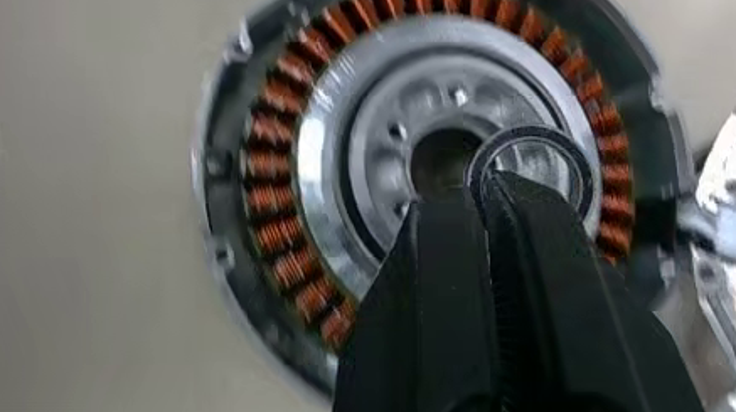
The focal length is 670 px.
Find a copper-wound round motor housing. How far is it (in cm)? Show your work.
Location: (433, 37)
Edge pixels: (201, 204), (656, 75)
Span in the image = sqrt((656 - 201)^2 + (204 - 75)^2) = 473 px
Physical span: about 8.9 cm
Distance = focal length * physical span / span in the image = 670 * 8.9 / 473 = 12.6 cm
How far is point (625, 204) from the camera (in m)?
0.127
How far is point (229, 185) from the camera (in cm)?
11.7
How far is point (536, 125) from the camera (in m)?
0.123
